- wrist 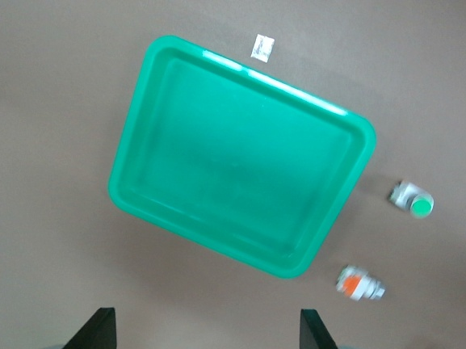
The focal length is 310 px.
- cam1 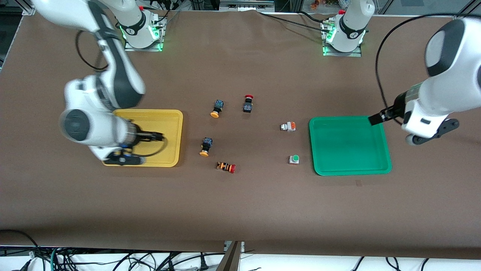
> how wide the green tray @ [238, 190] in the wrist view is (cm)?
It measures about 33.7 centimetres.
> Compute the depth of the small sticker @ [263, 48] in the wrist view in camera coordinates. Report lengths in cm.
I'd say 42.0 centimetres.
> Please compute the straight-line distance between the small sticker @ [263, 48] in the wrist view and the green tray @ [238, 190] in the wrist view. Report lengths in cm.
Just about 20.6 centimetres.
